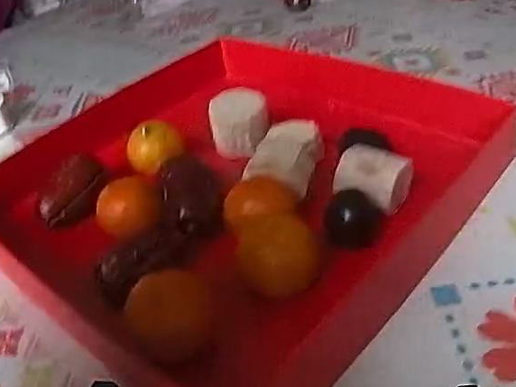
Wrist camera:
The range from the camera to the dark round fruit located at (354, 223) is 24.3 cm.
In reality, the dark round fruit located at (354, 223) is 2.5 cm wide.
